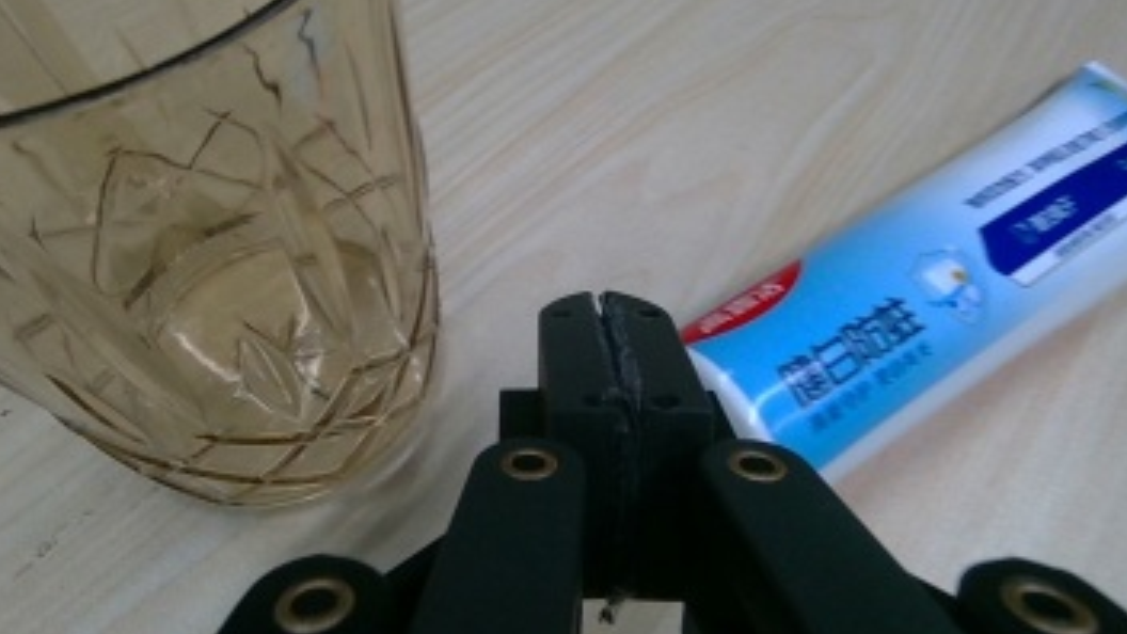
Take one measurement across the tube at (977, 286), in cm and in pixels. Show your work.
True size ≈ 4.4 cm
Edge pixels: (912, 188), (1020, 350)
Apparent size = √((1020 − 912)² + (350 − 188)²) = 195 px
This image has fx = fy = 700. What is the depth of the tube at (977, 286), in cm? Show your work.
Depth = focal length × true size ÷ apparent size = 700 × 4.4 ÷ 195 = 15.8 cm
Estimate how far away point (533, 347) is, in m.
0.159
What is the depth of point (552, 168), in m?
0.189
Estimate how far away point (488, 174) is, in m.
0.187
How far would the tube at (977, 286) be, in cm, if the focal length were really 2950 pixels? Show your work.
Depth = focal length × true size ÷ apparent size = 2950 × 4.4 ÷ 195 = 66.6 cm
